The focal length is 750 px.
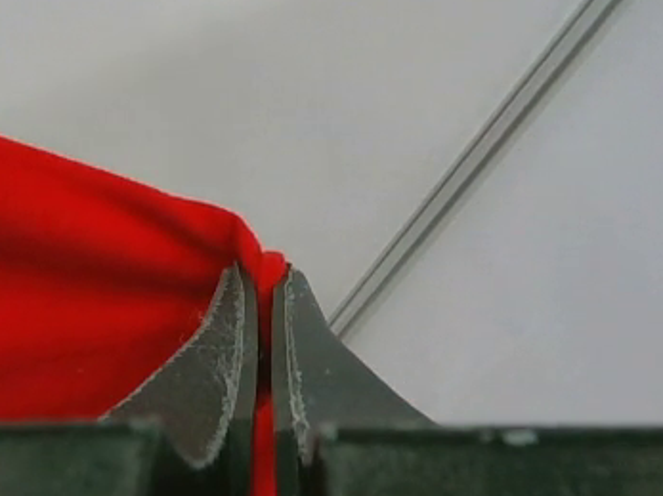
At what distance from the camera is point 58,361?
0.512 feet

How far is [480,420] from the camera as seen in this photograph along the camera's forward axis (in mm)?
677

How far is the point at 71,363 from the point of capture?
0.16 m

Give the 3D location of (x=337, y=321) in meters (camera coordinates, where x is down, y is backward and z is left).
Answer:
(0.091, -0.949, -0.006)

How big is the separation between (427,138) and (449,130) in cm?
2.6

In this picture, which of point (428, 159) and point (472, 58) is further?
point (428, 159)

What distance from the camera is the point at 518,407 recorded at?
0.65m

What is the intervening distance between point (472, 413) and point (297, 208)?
31.3cm

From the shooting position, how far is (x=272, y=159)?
83.6 centimetres

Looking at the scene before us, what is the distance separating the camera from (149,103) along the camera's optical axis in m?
0.79

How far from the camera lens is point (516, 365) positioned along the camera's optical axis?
669mm

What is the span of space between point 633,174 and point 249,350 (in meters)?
0.60

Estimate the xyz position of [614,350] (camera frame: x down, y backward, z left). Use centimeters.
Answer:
(7.7, -59.6, -21.6)

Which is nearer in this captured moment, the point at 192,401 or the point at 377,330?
the point at 192,401

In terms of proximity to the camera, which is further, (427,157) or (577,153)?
(427,157)

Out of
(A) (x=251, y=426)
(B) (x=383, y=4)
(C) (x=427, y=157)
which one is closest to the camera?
(A) (x=251, y=426)

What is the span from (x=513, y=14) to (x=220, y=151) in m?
0.34

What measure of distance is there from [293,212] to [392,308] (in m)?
0.16

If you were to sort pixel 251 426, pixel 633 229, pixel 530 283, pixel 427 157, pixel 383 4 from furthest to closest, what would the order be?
pixel 427 157, pixel 383 4, pixel 530 283, pixel 633 229, pixel 251 426

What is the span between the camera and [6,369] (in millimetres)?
155

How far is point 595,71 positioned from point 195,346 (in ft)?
2.32

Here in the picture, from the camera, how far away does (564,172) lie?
2.327ft

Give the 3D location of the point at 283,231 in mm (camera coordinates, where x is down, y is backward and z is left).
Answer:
(-20, -891, 58)
